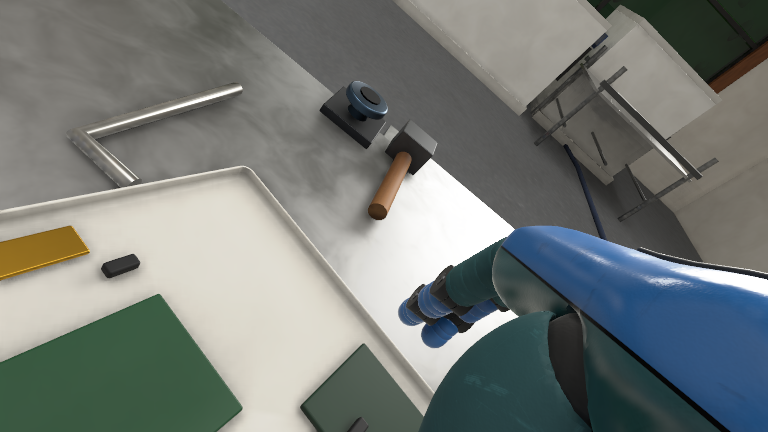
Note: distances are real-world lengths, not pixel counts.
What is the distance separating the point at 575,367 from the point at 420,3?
503.9 centimetres

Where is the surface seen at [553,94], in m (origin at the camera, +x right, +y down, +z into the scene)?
(2.152, -1.543, 5.124)

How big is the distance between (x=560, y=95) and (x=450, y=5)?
178.9cm

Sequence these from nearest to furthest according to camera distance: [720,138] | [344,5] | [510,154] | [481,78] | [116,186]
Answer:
[116,186] → [344,5] → [510,154] → [481,78] → [720,138]

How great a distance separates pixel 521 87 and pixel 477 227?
14.902ft

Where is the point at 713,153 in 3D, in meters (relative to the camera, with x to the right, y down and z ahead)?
(5.585, -1.059, 6.840)

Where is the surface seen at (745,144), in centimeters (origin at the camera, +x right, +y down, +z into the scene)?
(595.2, -117.7, 664.4)

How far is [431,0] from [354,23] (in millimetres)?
1527

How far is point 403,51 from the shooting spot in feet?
12.16

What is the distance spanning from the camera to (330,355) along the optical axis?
348mm

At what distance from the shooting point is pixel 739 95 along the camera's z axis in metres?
6.29

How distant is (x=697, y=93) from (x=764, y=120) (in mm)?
2970

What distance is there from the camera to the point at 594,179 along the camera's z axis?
5.28 m

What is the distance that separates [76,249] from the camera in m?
0.27

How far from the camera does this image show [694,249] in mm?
6622

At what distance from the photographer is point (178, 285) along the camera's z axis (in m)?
0.30

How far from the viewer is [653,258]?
0.277ft

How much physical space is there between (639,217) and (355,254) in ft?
20.36

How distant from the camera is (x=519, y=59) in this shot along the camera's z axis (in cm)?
454.8

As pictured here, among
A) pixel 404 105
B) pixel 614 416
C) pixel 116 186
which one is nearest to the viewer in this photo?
pixel 614 416

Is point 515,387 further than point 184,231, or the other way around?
point 184,231

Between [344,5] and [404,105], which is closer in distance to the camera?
[404,105]

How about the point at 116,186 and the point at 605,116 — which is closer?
the point at 116,186
